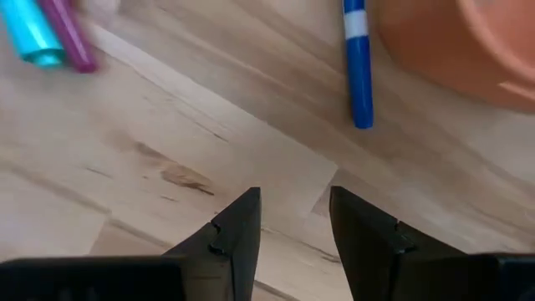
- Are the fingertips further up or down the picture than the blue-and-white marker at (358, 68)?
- Down.
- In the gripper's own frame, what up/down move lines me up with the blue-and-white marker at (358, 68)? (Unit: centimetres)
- 4.6 cm up.
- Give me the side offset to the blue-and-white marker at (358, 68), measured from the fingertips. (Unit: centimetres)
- 3.4 cm to the right.
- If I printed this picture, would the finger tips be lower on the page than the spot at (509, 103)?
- Yes.
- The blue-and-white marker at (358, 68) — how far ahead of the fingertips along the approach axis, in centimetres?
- 5.3 cm.
